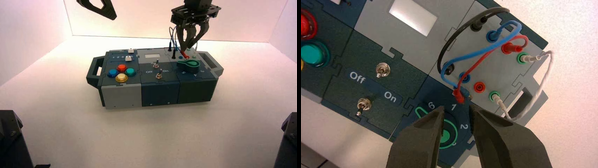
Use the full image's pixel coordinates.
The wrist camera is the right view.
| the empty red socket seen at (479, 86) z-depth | 184 mm |
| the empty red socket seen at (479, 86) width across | 15 mm |
